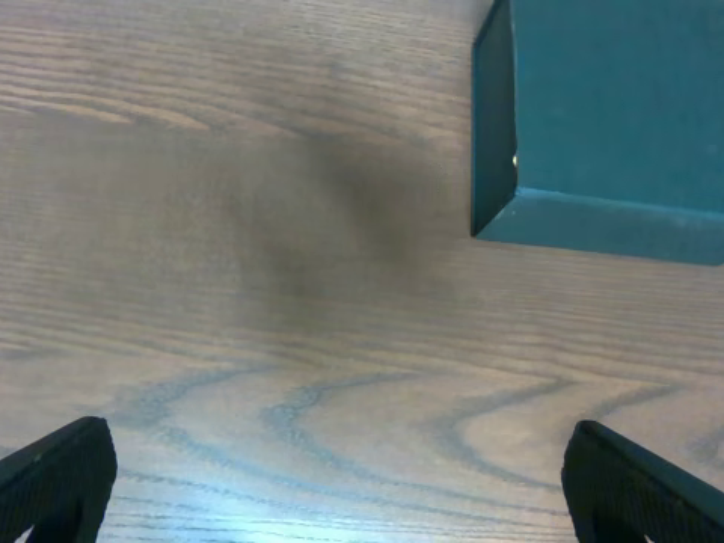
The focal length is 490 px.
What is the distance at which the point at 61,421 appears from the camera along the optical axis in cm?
30.7

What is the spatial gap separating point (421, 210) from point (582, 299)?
140 millimetres

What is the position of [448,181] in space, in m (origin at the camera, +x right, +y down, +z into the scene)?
(0.068, -0.071, 0.394)

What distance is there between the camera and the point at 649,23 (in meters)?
0.355

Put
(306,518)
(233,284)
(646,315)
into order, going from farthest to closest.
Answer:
(646,315)
(233,284)
(306,518)

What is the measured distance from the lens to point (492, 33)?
0.379 meters

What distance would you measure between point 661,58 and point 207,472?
0.416 meters

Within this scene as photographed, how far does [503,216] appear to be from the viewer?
1.110ft

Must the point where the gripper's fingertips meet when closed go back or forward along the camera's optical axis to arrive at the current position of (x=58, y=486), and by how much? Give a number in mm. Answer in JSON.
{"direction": "back", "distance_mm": 19}

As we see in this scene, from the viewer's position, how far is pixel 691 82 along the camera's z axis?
0.344m

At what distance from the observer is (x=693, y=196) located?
1.046ft

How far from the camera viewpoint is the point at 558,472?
34.2 cm

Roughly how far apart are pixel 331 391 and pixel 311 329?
45 millimetres

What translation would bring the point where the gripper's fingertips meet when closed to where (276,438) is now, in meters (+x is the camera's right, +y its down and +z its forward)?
(-0.051, 0.077, 0.228)

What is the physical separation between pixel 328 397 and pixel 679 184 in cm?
26.6

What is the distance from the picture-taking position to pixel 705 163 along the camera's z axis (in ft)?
1.073

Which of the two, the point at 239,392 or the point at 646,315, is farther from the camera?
the point at 646,315

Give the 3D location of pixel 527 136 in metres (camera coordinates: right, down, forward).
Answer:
(0.104, -0.085, 0.314)

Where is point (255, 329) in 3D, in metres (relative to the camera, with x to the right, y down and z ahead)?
(-0.075, 0.041, 0.341)

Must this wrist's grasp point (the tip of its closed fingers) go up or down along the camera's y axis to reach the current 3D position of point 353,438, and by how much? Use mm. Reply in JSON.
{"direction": "down", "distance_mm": 79}

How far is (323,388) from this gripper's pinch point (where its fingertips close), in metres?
0.247

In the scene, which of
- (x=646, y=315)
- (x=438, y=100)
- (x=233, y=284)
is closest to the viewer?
(x=233, y=284)

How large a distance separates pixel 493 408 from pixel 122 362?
0.258m

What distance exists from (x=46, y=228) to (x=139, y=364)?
12.3 centimetres

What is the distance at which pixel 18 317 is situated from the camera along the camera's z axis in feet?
1.054

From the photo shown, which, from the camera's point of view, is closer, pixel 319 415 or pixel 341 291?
pixel 319 415

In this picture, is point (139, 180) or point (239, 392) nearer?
point (239, 392)
